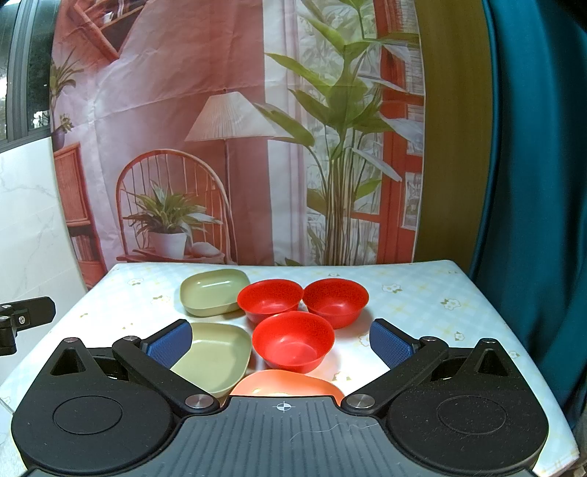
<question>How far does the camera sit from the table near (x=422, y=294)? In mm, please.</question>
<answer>Looks like 537 mm.</answer>
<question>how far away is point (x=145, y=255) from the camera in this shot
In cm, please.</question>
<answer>Estimated at 85.8 cm.</answer>
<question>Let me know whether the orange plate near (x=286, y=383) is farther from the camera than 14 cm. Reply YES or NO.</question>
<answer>YES</answer>
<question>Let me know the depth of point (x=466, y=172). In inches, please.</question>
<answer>Looks like 24.5 in.</answer>
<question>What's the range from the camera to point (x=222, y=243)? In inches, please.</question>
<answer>It's roughly 31.3 in from the lens.</answer>
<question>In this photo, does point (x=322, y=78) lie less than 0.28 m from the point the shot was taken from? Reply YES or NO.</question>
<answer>NO</answer>
